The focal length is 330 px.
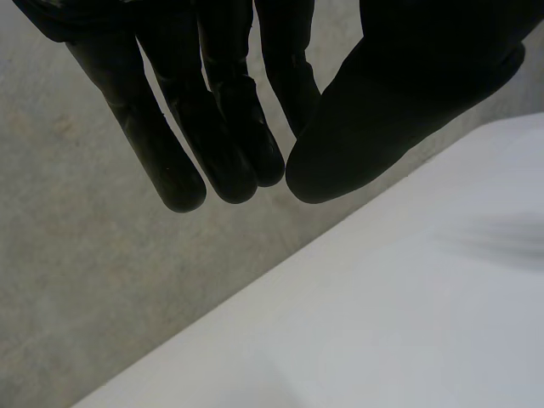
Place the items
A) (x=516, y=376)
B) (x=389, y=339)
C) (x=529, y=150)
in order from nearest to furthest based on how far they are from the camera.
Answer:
(x=516, y=376)
(x=389, y=339)
(x=529, y=150)

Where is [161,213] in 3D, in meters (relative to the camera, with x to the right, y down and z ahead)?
(-0.201, 0.012, 0.599)

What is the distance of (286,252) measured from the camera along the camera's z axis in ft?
2.289

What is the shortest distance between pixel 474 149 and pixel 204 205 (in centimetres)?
61.6

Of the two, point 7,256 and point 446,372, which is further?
point 7,256

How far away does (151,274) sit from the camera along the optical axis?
59.9cm

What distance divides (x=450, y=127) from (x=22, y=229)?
0.947 meters

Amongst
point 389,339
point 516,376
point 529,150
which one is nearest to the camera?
point 516,376

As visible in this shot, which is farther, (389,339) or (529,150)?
(529,150)

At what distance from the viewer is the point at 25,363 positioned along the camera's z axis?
0.533 metres

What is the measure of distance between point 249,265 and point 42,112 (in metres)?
0.439

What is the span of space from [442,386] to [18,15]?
28.58 inches

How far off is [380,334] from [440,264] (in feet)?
0.437

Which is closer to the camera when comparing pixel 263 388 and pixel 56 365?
pixel 263 388

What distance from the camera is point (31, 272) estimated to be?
529mm

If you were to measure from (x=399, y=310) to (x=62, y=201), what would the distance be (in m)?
0.531

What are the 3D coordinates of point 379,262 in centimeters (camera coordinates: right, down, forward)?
(16.5, 8.6, 51.4)

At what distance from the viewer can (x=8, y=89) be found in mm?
502

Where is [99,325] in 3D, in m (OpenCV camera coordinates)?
(-0.299, 0.206, 0.571)

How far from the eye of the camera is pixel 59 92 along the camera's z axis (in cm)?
52.7

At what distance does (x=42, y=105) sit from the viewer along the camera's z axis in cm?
52.0

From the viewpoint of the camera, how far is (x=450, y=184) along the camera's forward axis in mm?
647

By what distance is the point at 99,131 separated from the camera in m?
0.552
